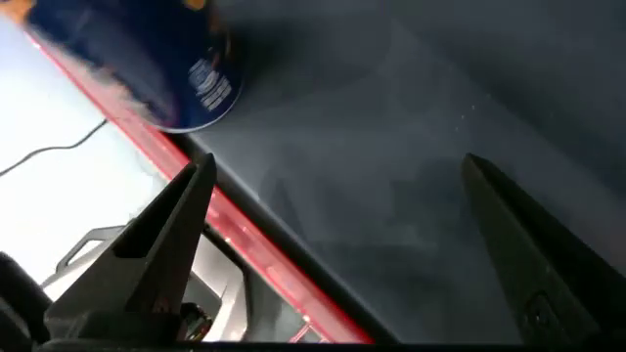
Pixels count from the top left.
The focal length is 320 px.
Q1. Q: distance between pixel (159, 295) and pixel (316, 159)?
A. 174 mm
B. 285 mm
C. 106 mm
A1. C

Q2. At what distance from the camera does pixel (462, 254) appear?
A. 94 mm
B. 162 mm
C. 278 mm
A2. B

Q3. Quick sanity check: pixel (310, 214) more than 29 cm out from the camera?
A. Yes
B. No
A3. B

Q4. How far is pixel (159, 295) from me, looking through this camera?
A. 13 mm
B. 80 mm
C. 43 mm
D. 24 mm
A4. B

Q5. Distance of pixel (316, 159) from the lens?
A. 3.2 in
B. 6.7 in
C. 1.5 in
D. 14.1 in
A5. B

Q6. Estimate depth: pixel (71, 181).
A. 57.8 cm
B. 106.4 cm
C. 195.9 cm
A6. B

